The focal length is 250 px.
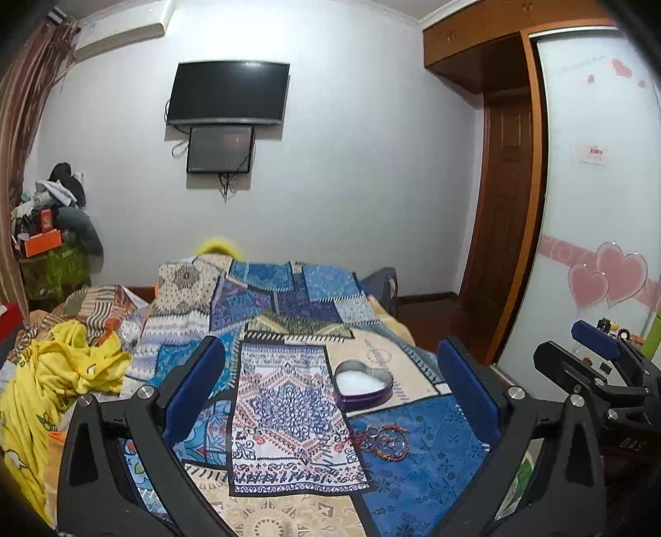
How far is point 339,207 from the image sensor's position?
5.550 ft

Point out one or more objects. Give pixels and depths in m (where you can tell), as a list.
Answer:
- cluttered stand (46, 248)
- heart-shaped purple tin (362, 384): 0.393 m
- wooden door (504, 207): 1.669 m
- crumpled yellow cloth (54, 372)
- patchwork bedspread (289, 397): 0.376 m

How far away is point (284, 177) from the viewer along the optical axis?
151.5 cm

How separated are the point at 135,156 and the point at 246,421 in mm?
1686

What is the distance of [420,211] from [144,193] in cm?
200.6

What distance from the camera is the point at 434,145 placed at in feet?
5.752

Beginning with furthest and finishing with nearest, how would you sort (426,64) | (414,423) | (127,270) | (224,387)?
(426,64)
(127,270)
(224,387)
(414,423)

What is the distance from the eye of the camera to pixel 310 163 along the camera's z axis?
153.6 centimetres

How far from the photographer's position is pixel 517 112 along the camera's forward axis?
1.350 meters

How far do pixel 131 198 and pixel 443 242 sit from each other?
2446 mm

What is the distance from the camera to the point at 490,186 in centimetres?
179.3

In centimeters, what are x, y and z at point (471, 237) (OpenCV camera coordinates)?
(128.5, -26.3, 206.2)

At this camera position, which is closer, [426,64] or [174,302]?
[174,302]

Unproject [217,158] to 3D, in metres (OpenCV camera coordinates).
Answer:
(-0.661, -0.632, 1.279)

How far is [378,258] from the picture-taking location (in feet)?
6.286

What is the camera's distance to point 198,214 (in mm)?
1415

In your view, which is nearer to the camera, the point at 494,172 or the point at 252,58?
the point at 252,58

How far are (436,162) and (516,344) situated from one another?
1.478 m
